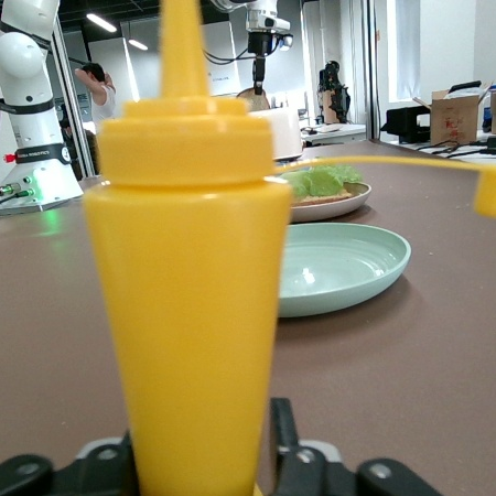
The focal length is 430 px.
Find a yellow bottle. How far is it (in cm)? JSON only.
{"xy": [191, 310], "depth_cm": 7.6}
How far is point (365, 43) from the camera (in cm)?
151.4
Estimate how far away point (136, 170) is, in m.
0.070
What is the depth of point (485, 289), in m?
0.324
